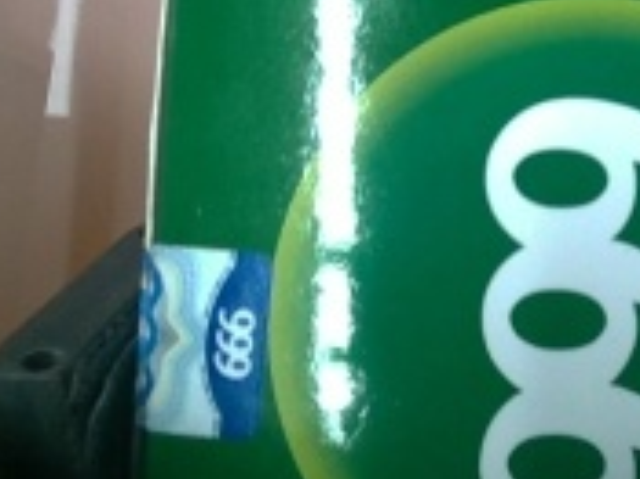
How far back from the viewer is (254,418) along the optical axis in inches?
2.91

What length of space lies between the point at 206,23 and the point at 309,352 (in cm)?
3.2

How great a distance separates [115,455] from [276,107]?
34 mm

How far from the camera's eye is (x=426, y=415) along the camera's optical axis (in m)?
0.071

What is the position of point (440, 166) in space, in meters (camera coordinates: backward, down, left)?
(-0.072, -0.007, -0.011)

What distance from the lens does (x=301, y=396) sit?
0.073m

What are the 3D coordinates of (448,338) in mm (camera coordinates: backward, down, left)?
(-71, 9, -12)

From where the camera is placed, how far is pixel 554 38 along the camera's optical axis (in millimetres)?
71

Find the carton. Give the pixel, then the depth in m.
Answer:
(572, 312), 0.069 m

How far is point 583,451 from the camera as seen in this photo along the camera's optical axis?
69 mm

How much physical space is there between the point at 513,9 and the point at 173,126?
0.110 feet

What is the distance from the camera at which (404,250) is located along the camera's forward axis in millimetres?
72

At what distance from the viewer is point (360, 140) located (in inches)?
2.89

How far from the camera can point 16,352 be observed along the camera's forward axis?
0.074 meters
